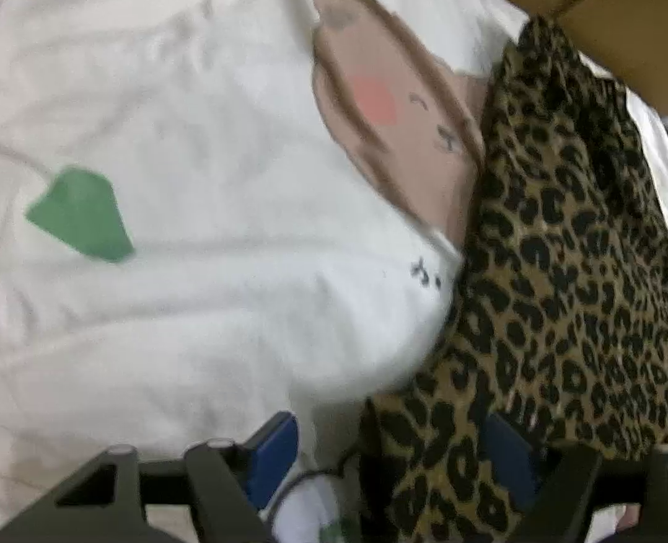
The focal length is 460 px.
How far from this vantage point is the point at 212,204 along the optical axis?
0.644 feet

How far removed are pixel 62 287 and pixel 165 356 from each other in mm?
51

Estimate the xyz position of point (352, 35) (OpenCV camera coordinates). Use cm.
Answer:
(0.7, -15.2, 26.9)

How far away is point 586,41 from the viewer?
0.439 m

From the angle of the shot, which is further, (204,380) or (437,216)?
(437,216)

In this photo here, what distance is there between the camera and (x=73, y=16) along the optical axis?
0.624 feet

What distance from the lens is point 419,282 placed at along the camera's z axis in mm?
228

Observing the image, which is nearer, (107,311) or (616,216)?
(107,311)

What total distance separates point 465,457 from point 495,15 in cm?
39.6

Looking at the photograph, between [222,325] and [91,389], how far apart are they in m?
0.060

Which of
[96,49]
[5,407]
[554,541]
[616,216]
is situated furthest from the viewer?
[616,216]

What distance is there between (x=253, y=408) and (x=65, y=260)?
0.319ft

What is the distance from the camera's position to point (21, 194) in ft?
0.525

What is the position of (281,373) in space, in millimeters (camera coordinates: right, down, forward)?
(-22, 42, 186)

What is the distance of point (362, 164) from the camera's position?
9.37 inches

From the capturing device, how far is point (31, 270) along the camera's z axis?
0.507 ft

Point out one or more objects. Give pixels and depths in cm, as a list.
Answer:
- leopard-print garment [570,273]: 26.3 cm
- white printed bedsheet [180,137]: 19.9 cm

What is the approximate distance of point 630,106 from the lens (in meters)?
0.435
